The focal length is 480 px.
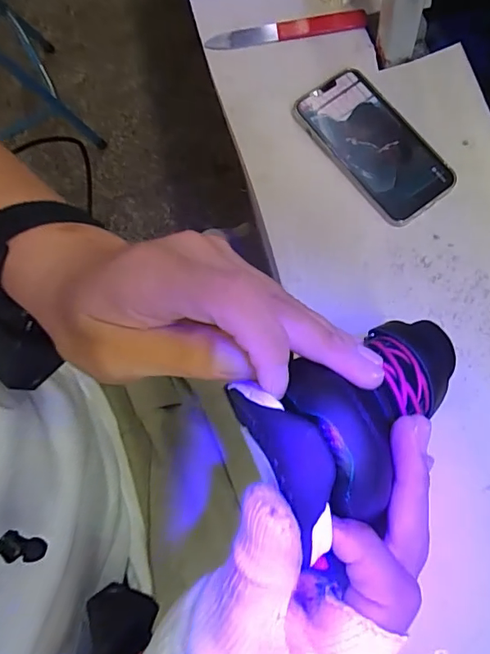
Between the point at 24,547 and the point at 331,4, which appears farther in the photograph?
the point at 331,4

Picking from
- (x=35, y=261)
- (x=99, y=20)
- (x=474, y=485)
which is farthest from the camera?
(x=99, y=20)

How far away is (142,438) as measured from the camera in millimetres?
482

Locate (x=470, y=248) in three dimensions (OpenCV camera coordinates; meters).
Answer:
(0.206, -0.073, 0.395)

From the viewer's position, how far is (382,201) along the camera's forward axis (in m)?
0.413

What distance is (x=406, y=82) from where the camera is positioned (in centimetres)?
43.5

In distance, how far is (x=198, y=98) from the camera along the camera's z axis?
1345mm

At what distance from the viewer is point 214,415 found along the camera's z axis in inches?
19.84

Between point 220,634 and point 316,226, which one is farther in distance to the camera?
point 316,226

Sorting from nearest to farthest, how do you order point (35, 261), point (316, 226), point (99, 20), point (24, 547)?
point (35, 261) → point (24, 547) → point (316, 226) → point (99, 20)

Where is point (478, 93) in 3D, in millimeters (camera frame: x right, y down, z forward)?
(231, -234, 416)

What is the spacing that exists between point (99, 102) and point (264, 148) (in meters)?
1.155

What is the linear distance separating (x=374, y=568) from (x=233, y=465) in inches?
12.33

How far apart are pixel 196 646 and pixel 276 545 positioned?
0.058 metres

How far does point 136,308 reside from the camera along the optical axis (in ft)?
0.673

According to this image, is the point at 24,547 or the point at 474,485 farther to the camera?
the point at 474,485

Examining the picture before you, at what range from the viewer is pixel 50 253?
274 millimetres

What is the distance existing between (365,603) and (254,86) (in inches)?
17.79

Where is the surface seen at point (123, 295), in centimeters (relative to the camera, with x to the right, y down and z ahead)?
(-4.5, -1.5, 20.7)

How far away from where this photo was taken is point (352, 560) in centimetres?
18.6

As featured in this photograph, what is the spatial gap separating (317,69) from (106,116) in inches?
44.40

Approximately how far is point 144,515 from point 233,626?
284 mm

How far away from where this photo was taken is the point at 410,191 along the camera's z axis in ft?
1.335
